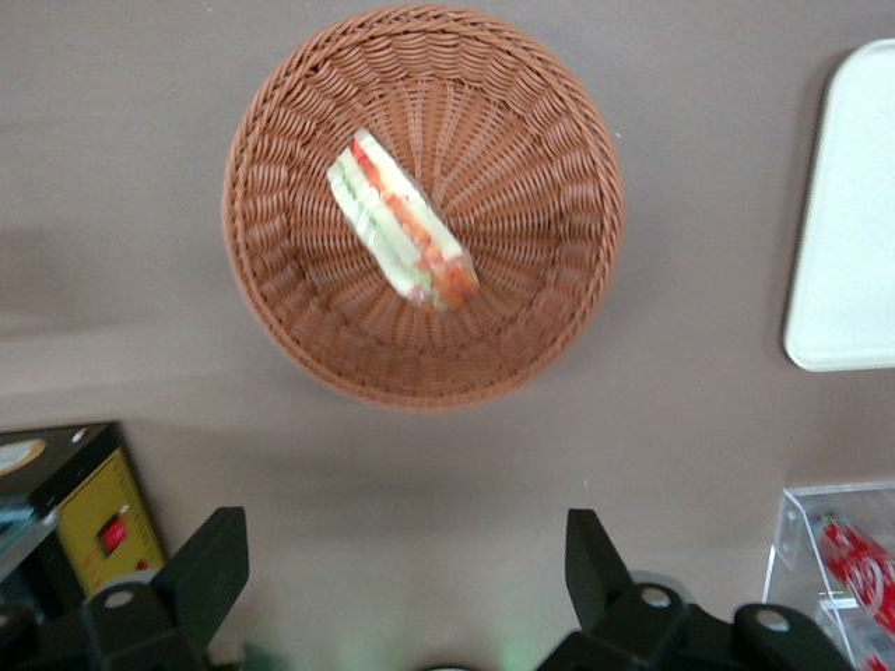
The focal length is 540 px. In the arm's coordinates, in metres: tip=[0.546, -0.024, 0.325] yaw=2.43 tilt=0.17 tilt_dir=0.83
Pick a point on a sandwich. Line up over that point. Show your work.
Sandwich: pixel (402, 224)
Where the gripper would land: (436, 280)
Error right in the picture: about -0.019 m
Error up in the picture: about 0.060 m
Picture right, in the arm's axes = (cos(yaw), sin(yaw)) = (cos(2.43), sin(2.43)) = (-0.757, 0.653)
Picture up, in the arm's axes = (-sin(yaw), cos(yaw)) = (-0.653, -0.757)
Move = error right * picture right + error up * picture up = -0.019 * (-0.757, 0.653) + 0.060 * (-0.653, -0.757) = (-0.025, -0.058) m
Target = tip + move = (0.546, -0.024) + (-0.025, -0.058) = (0.521, -0.082) m
Length of the move = sqrt((-0.025)^2 + (-0.058)^2) = 0.063 m
Lined up before moving (within 0.02 m)? 0.063 >= 0.02, so no
